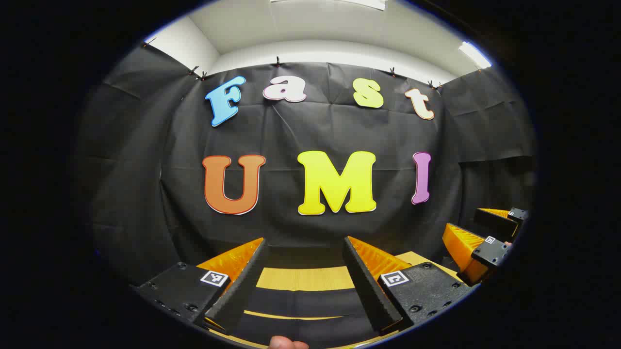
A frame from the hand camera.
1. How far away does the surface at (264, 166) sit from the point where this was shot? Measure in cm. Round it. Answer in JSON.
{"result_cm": 63}
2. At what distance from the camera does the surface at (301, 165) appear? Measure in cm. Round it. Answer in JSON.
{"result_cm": 63}
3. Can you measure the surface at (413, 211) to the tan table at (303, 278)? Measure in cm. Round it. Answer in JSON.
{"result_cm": 63}
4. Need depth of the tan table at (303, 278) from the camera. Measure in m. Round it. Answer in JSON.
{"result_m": 0.55}
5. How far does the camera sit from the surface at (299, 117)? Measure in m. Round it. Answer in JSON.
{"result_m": 0.64}
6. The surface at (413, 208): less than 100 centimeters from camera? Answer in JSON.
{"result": true}
